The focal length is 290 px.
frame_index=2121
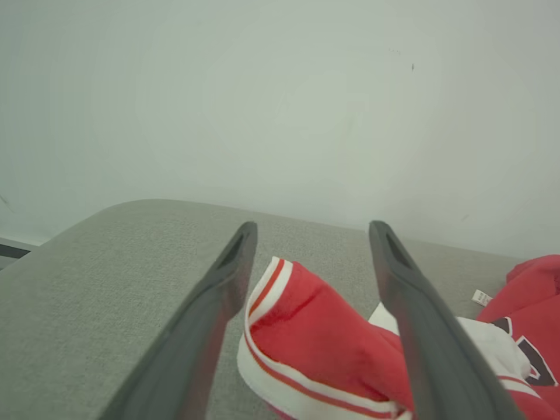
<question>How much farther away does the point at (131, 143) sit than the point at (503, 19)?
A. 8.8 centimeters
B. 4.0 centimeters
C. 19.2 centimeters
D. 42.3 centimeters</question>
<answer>C.</answer>
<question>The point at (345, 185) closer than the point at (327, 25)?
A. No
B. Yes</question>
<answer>A.</answer>
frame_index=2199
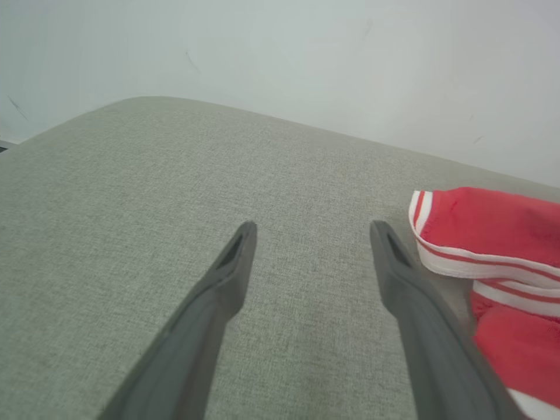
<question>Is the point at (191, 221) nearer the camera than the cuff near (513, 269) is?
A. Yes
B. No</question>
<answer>B.</answer>
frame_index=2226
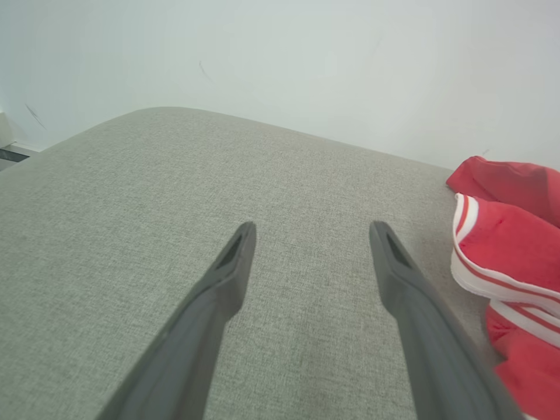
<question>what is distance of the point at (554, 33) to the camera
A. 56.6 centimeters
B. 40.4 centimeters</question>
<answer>B.</answer>
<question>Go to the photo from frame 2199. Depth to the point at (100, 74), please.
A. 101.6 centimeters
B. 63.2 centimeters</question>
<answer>B.</answer>
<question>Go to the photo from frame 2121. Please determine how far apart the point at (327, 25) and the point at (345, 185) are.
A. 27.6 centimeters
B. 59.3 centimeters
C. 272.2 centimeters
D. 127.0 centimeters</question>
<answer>A.</answer>
